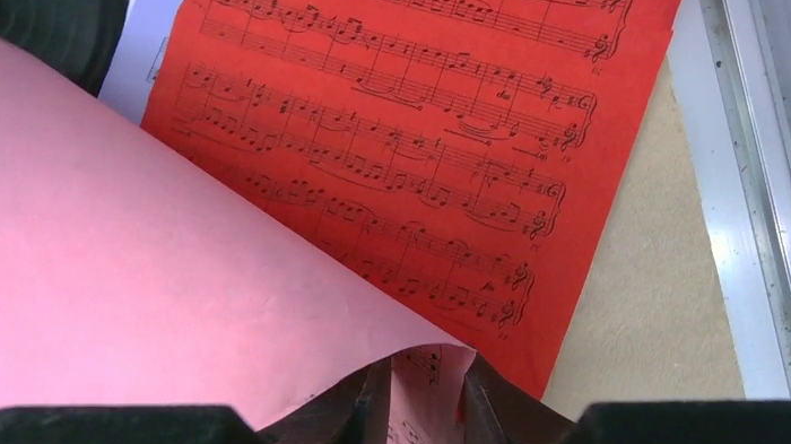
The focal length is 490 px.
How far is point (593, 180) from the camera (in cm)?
19.7
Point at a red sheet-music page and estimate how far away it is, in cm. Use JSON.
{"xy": [406, 96], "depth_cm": 20.9}
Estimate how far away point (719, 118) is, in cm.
20.3
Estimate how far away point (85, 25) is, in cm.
21.9
